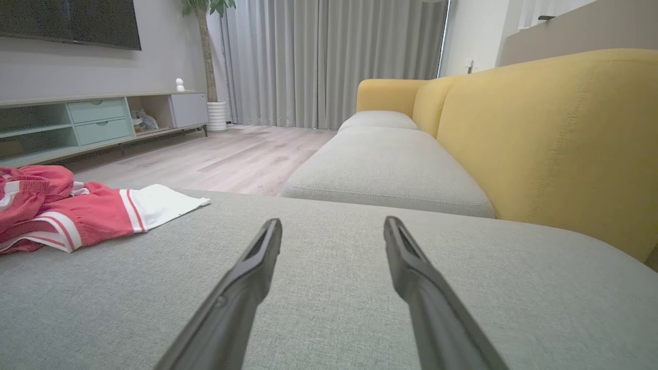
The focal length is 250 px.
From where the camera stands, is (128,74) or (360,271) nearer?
(360,271)

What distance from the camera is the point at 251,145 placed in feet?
8.638

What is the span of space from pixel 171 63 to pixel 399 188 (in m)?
3.239

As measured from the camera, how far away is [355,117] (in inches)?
87.72

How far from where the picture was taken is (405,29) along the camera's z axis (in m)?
3.088

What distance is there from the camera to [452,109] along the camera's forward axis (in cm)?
126.3

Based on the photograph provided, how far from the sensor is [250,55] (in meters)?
3.542

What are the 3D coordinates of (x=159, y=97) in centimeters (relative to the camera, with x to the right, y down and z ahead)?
(-164.7, -104.6, 240.6)

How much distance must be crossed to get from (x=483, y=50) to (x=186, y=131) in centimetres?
319.7

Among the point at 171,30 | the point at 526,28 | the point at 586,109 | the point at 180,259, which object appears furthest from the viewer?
the point at 171,30

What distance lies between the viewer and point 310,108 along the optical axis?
12.045ft

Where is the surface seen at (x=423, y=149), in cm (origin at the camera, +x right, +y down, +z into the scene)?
(36.8, -21.9, 98.7)

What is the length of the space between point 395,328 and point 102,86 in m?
2.967

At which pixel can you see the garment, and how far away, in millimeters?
[77,213], 321 millimeters

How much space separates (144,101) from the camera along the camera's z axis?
2.446 metres

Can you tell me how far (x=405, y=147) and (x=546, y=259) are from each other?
0.725 m

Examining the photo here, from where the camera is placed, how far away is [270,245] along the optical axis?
3.65 inches

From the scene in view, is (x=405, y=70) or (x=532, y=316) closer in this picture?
(x=532, y=316)
